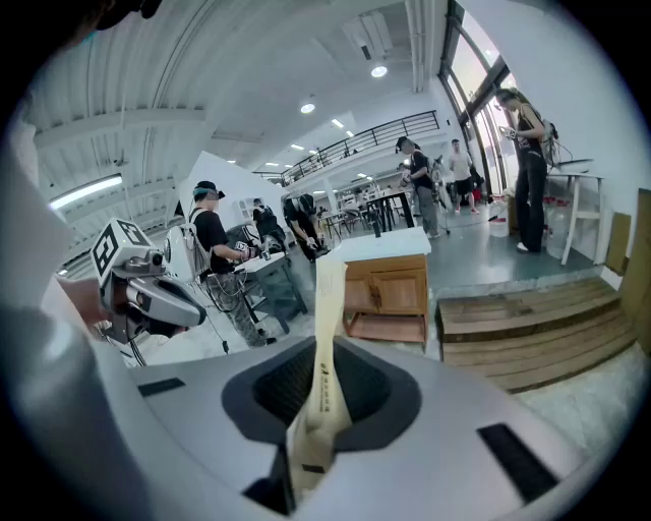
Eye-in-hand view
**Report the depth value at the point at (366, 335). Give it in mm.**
1096 mm.

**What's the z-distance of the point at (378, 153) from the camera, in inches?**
201 in.

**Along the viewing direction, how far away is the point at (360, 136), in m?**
5.31 m.

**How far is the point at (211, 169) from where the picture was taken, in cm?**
314 cm.

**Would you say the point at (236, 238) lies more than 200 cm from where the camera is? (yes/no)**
Yes.

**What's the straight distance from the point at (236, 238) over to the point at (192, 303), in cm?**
292 cm.

